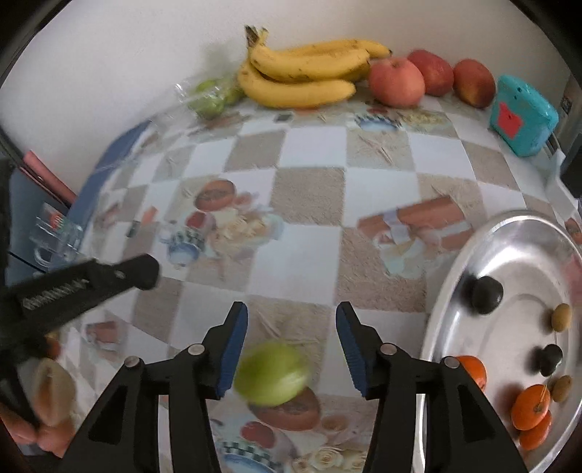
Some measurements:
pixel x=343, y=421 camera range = 113 mm
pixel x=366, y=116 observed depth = 212 mm
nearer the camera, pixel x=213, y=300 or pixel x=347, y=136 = pixel x=213, y=300
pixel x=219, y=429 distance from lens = 124 mm
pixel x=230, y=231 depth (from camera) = 195 mm
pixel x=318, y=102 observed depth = 229 mm
